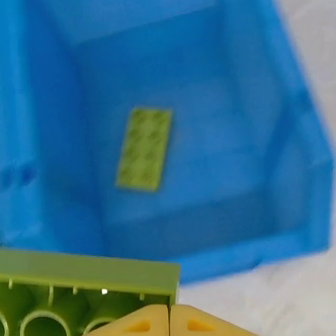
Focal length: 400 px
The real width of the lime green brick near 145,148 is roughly 3 centimeters.
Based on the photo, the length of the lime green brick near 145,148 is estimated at 7 centimeters.
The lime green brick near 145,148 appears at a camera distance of 30 centimeters.
